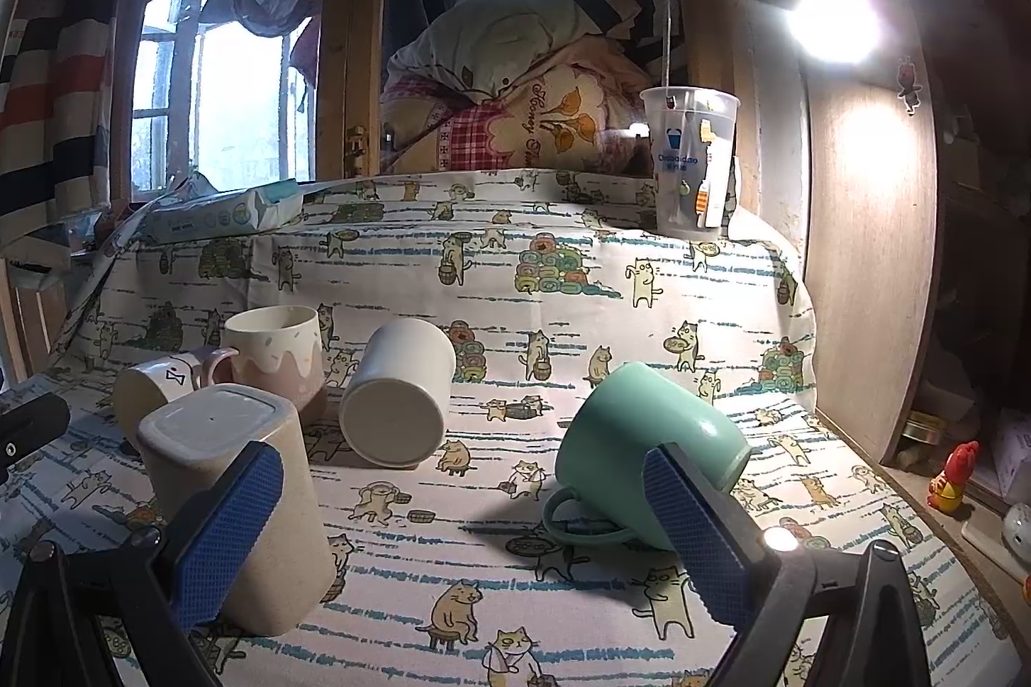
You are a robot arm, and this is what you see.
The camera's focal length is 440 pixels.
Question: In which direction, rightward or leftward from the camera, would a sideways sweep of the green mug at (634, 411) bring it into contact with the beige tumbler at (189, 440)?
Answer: Leftward.

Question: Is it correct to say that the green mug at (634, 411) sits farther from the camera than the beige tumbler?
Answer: Yes.

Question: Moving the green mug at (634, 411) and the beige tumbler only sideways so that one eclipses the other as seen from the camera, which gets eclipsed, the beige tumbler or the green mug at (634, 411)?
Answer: The green mug.

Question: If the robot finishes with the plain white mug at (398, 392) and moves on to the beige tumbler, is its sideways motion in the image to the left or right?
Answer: Left.

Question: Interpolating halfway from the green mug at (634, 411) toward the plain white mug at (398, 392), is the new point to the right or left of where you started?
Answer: Left.

